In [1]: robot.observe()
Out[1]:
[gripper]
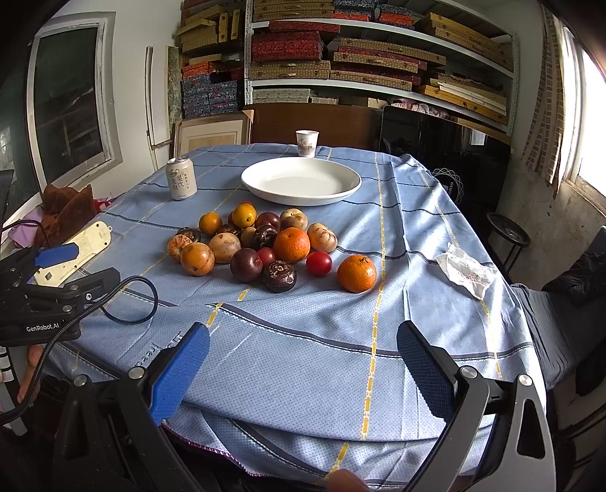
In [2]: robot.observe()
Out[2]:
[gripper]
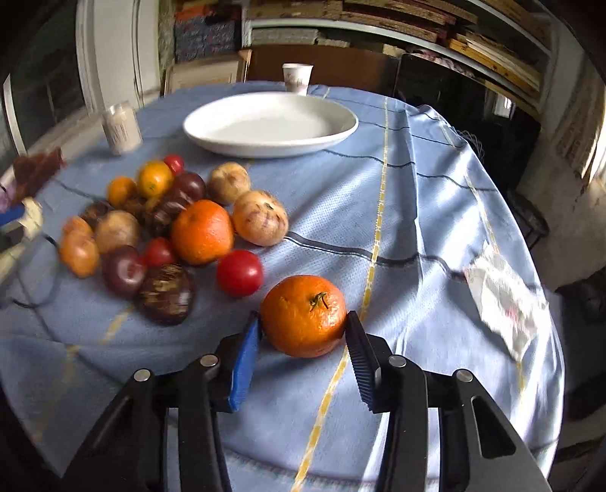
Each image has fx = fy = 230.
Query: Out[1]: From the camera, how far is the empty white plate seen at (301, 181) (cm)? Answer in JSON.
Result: {"result_cm": 52}
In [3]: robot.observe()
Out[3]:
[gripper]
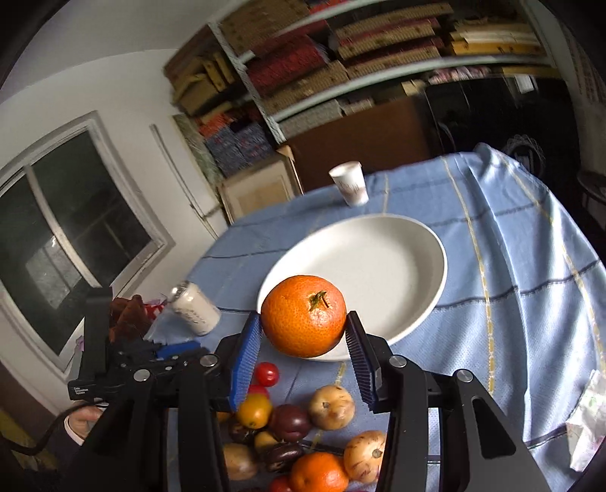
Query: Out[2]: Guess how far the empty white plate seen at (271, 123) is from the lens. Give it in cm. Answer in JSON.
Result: {"result_cm": 33}
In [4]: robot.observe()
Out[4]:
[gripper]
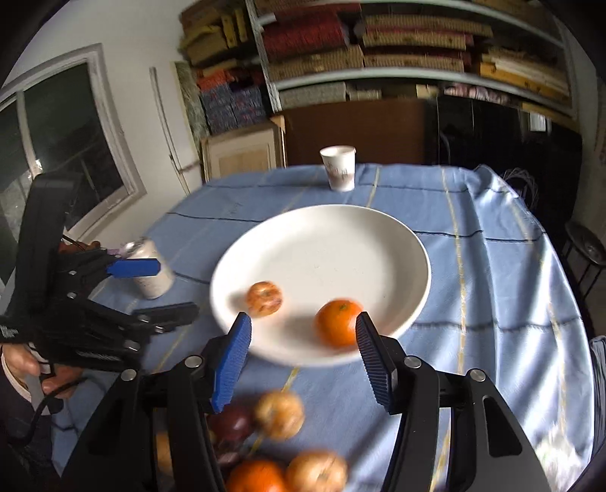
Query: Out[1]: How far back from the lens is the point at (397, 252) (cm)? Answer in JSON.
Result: {"result_cm": 33}
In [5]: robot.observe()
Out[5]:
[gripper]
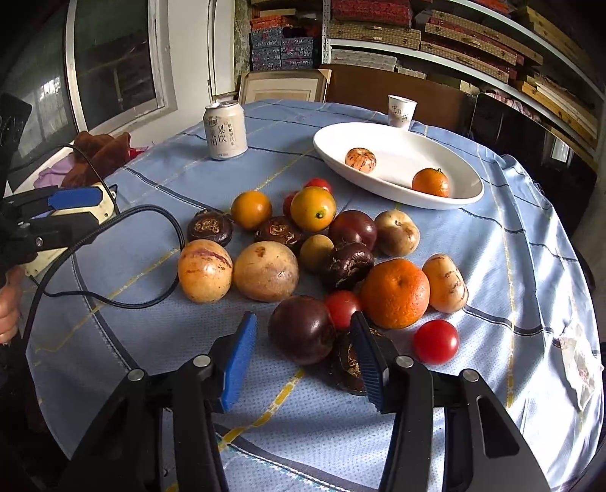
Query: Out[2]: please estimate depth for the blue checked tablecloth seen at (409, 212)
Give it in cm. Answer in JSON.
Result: {"result_cm": 21}
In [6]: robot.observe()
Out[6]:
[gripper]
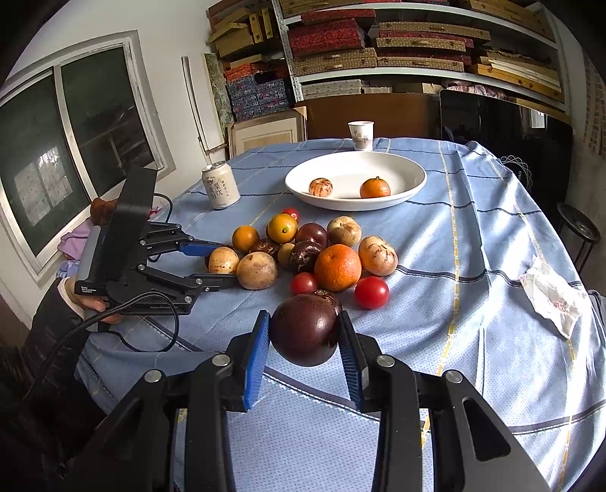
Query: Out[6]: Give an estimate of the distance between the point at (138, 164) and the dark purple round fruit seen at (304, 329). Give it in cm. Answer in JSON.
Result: {"result_cm": 165}
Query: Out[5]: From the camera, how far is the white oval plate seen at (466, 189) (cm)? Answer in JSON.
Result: {"result_cm": 26}
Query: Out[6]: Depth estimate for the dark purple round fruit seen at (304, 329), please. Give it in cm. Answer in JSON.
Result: {"result_cm": 11}
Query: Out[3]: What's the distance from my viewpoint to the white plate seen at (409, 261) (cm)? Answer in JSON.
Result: {"result_cm": 29}
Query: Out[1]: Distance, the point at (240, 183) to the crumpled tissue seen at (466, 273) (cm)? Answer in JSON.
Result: {"result_cm": 50}
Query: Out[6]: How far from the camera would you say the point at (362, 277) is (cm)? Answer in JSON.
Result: {"result_cm": 24}
